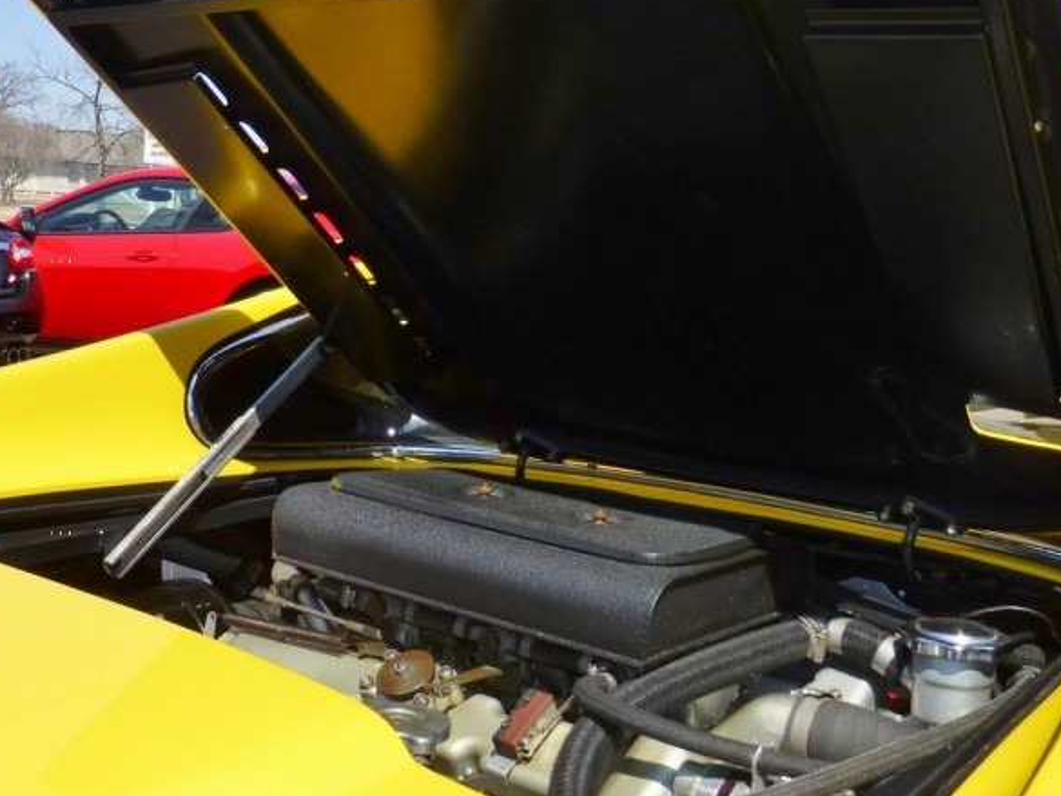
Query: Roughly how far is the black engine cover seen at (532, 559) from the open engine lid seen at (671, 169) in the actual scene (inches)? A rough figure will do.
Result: Around 15 inches
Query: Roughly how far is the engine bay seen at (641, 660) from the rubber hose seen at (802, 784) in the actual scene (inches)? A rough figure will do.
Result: Around 10 inches
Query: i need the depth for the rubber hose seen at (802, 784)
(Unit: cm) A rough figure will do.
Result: Around 128 centimetres
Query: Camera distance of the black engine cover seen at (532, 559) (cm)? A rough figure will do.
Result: Around 157 centimetres
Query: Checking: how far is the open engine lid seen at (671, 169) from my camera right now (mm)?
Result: Around 1524 millimetres
